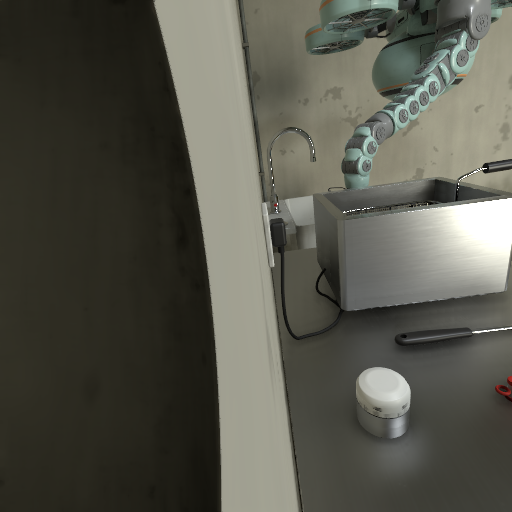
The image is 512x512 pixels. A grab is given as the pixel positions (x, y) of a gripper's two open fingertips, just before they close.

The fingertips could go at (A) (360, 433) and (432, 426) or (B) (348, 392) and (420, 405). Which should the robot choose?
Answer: B

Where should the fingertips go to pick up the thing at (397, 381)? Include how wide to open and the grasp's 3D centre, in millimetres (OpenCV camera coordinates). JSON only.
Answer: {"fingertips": [[347, 396], [420, 408]], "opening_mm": 84, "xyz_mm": [157, 180, 391]}

